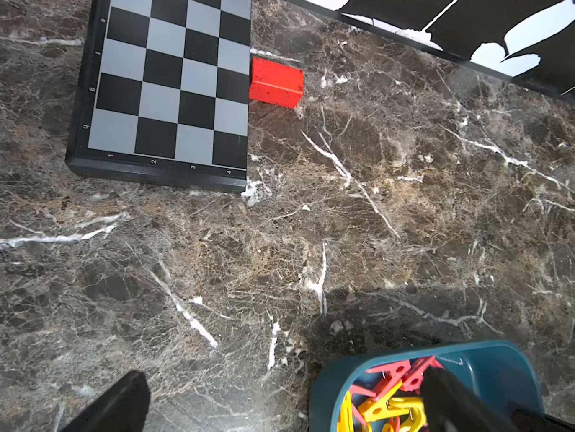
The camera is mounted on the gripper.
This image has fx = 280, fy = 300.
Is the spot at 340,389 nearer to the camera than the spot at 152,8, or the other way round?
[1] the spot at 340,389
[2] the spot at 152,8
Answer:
1
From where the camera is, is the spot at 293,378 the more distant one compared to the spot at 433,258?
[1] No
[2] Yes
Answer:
1
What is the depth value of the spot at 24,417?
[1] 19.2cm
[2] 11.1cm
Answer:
1
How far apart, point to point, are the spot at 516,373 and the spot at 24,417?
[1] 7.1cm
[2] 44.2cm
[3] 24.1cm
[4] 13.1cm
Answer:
2
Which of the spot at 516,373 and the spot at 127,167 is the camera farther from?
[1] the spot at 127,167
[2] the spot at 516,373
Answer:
2
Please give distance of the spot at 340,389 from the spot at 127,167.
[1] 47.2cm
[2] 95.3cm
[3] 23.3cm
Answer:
3
